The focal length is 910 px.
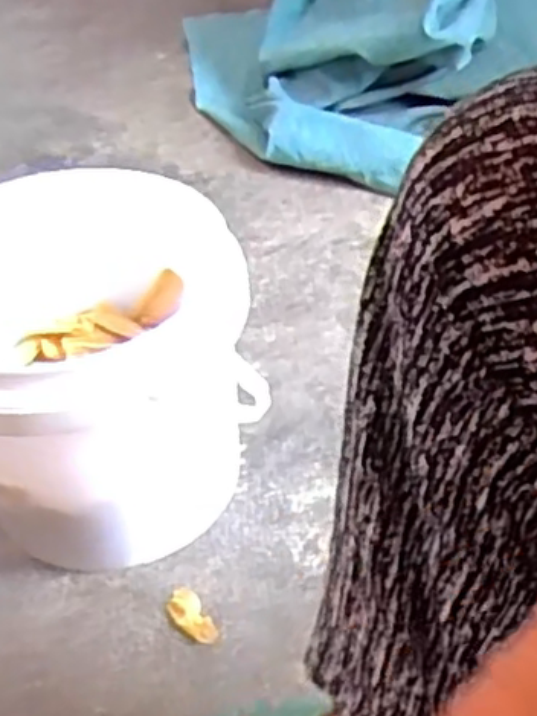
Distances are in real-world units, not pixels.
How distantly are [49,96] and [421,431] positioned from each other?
3.569 feet

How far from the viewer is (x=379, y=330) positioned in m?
0.377

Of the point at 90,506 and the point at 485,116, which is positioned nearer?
the point at 485,116

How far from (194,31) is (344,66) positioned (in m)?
0.394

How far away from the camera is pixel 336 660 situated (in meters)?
0.514

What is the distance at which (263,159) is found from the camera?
1186 millimetres

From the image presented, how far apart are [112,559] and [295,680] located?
0.176 metres

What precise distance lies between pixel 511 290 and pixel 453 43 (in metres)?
0.841

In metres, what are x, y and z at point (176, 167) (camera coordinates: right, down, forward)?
(-0.117, -0.245, 1.193)

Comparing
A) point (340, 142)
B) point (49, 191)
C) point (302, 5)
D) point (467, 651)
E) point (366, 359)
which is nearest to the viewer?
point (366, 359)

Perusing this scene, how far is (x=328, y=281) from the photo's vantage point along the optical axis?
995 millimetres

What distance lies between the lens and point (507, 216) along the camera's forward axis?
0.304 metres

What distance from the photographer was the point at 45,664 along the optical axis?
67.0cm

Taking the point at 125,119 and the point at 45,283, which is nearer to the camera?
the point at 45,283

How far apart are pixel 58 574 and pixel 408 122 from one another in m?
0.722

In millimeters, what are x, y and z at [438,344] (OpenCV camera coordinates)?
(65, -5, 343)

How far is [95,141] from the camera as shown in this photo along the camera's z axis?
123.7cm

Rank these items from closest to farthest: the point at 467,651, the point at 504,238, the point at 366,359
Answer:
the point at 504,238, the point at 366,359, the point at 467,651

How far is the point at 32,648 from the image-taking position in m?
0.684

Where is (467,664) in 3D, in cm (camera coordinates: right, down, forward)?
(9.7, 14.9, 43.1)

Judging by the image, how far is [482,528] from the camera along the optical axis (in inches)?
15.05

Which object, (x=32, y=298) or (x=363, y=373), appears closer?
(x=363, y=373)

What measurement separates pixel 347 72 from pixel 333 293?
1.109ft
